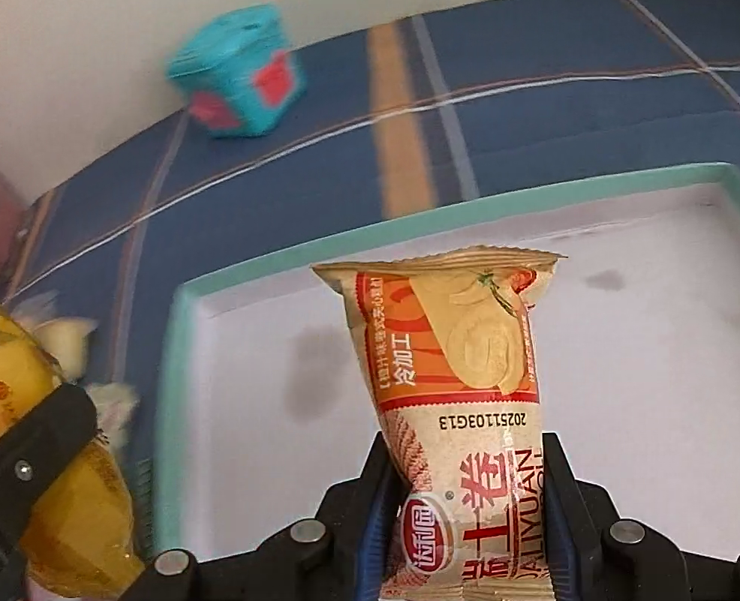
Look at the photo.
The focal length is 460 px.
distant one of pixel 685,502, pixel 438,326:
pixel 685,502
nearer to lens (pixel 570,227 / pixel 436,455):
pixel 436,455
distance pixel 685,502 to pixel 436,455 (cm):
12.4
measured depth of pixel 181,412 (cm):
21.3
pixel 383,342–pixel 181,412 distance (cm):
15.7
